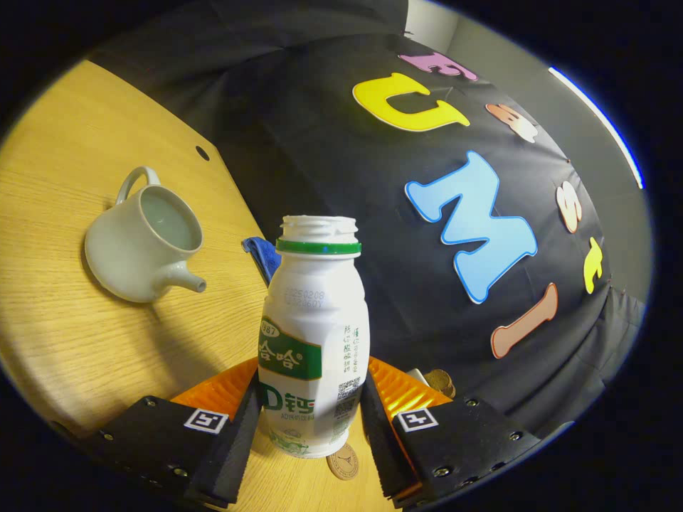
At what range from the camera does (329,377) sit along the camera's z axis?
3.53 inches

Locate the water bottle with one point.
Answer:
(314, 334)

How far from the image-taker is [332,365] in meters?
0.09

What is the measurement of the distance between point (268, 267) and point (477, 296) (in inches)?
19.32

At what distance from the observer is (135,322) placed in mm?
117

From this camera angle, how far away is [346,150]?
20.32 inches

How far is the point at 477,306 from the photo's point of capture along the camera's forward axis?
489 mm

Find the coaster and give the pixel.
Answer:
(344,462)

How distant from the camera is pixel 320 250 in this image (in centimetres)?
9.0

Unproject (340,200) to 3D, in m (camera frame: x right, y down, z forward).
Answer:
(0.000, -0.145, 0.513)

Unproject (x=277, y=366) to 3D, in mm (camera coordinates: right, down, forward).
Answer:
(-28, 58, 91)

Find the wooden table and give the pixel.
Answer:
[53,312]

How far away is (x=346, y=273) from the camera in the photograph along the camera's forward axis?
9.9 centimetres

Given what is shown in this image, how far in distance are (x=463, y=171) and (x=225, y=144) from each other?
26.00 inches

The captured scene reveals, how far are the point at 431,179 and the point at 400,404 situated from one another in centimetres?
54.3

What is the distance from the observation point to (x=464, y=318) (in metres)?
0.49

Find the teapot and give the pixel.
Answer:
[146, 244]
